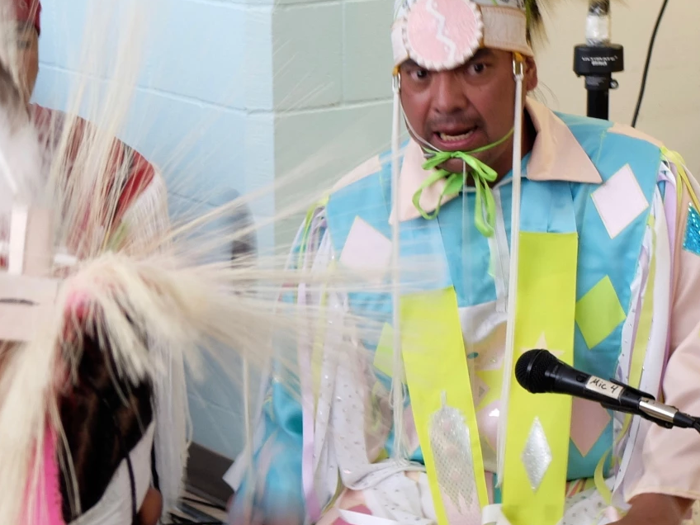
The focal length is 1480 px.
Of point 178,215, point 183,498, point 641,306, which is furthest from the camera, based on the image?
point 183,498

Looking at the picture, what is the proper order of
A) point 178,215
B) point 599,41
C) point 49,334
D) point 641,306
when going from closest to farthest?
point 49,334 → point 178,215 → point 641,306 → point 599,41

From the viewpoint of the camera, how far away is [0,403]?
892mm

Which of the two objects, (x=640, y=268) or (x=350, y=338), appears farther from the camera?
(x=640, y=268)

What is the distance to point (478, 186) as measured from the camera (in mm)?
2149

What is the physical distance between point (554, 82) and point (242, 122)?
90 centimetres

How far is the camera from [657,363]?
209 cm

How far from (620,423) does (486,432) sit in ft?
0.62

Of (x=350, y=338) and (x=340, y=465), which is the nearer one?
(x=350, y=338)

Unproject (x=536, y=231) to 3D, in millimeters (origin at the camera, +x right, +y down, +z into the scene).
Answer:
(265, -44, 2133)

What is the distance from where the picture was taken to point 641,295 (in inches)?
82.8

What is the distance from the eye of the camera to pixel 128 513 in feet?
3.15

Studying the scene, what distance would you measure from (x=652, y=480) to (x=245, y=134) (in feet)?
4.87

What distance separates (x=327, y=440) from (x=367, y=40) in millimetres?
1342

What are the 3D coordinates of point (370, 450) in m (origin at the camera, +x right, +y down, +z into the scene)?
(0.03, 0.28, 2.18)

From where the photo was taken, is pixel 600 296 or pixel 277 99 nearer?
pixel 600 296

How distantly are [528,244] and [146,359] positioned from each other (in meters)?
1.27

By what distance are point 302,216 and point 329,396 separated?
0.28 metres

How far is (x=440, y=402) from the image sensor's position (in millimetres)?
2114

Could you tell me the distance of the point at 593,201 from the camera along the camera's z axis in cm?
215

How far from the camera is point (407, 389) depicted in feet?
7.02

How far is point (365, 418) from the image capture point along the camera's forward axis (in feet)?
7.09

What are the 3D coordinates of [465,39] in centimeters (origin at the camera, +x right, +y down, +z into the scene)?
(16, -31, 207)
